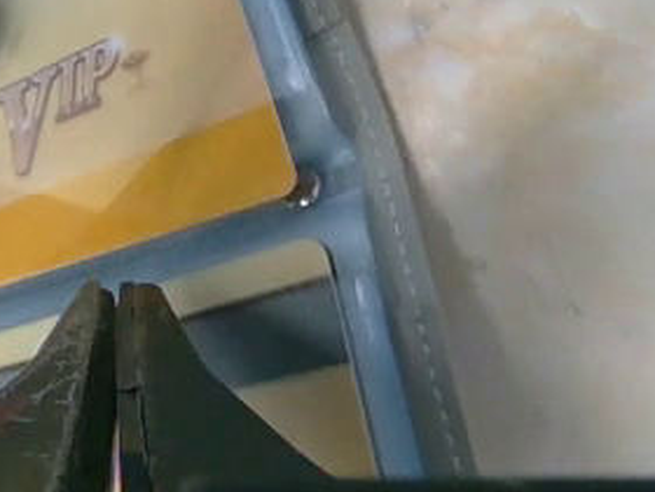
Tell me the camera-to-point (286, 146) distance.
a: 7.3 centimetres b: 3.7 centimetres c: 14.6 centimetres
c

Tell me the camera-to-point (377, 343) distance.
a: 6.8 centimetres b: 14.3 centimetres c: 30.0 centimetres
b

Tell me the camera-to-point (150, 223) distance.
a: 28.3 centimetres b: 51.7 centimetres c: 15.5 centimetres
c

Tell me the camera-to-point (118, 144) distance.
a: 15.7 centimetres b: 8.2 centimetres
a

